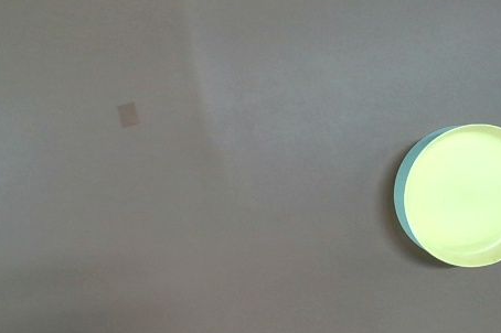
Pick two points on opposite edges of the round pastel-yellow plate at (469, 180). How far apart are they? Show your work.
Physical span ≈ 18.8 cm
Edge pixels: (468, 125), (468, 266)
Span in pixels = 266 − 125 = 141 px
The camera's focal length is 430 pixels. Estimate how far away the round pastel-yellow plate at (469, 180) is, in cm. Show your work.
Depth = focal length × physical span ÷ span in pixels = 430 × 18.8 ÷ 141 = 57.3 cm
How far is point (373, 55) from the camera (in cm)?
56.1
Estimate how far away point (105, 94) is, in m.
0.562
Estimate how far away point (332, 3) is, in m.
0.554
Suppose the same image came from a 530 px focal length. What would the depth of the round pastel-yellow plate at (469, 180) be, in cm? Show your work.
Depth = focal length × physical span ÷ span in pixels = 530 × 18.8 ÷ 141 = 70.7 cm
